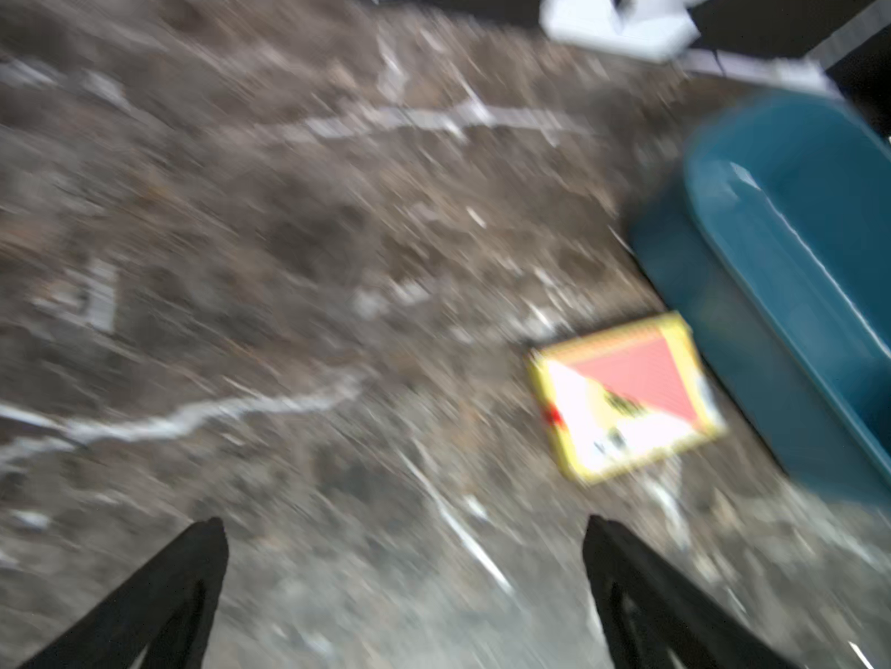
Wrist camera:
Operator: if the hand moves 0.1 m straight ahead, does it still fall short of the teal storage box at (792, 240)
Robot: yes
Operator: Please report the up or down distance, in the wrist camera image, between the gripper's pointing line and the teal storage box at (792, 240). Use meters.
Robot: up 0.01 m
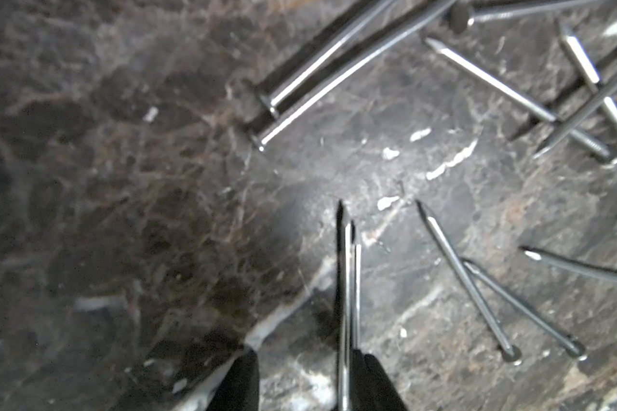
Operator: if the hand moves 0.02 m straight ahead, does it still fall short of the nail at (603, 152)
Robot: yes
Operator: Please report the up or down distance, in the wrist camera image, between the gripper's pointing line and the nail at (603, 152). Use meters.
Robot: up 0.05 m
